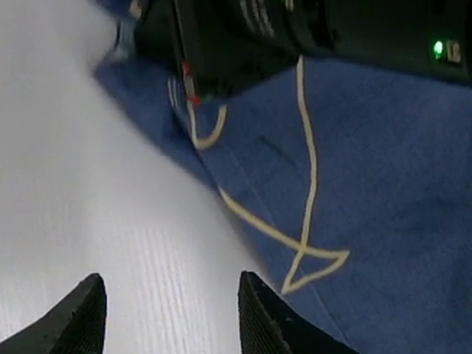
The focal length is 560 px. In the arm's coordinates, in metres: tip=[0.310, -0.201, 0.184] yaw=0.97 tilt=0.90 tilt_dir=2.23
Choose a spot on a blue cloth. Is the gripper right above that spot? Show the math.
Blue cloth: pixel (397, 265)
Going straight down, the gripper lands at: (59, 235)
Error right in the picture: about 0.218 m
Error up in the picture: about -0.025 m
Picture right, in the arm's axes = (cos(yaw), sin(yaw)) = (cos(0.97), sin(0.97)) = (0.565, 0.825)
Picture up, in the arm's axes = (-sin(yaw), cos(yaw)) = (-0.825, 0.565)
Move = error right * picture right + error up * picture up = 0.218 * (0.565, 0.825) + (-0.025) * (-0.825, 0.565) = (0.144, 0.166) m
Goal = tip + move = (0.310, -0.201) + (0.144, 0.166) = (0.454, -0.035) m
Distance to move = sqrt(0.144^2 + 0.166^2) = 0.220 m
Lined up (within 0.02 m)? 0.220 >= 0.02, so no
